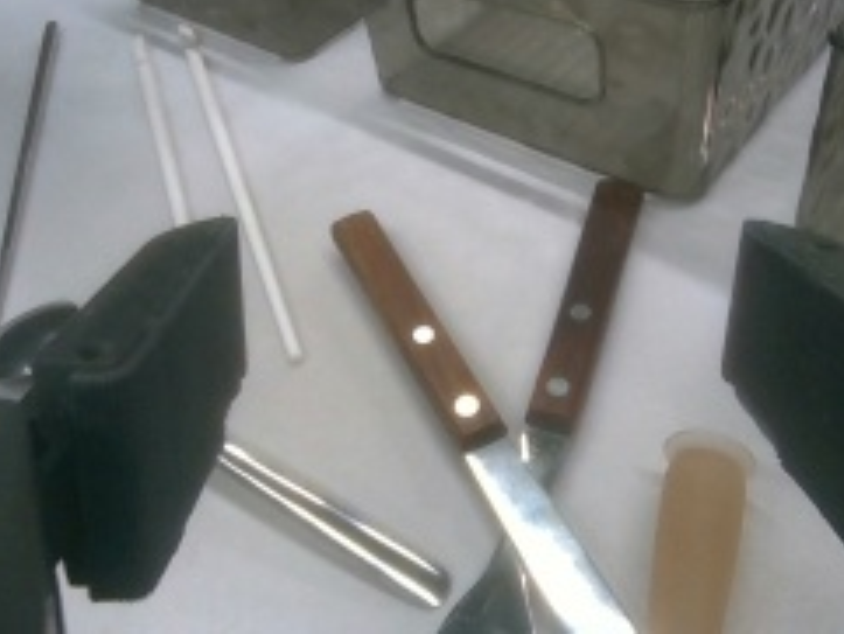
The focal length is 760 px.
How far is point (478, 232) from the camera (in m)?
0.27
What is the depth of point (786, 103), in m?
0.29
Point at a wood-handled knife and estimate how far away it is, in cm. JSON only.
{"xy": [572, 590], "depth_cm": 16.9}
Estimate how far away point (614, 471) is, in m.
0.20
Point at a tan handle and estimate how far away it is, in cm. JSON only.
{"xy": [702, 502], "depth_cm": 17.0}
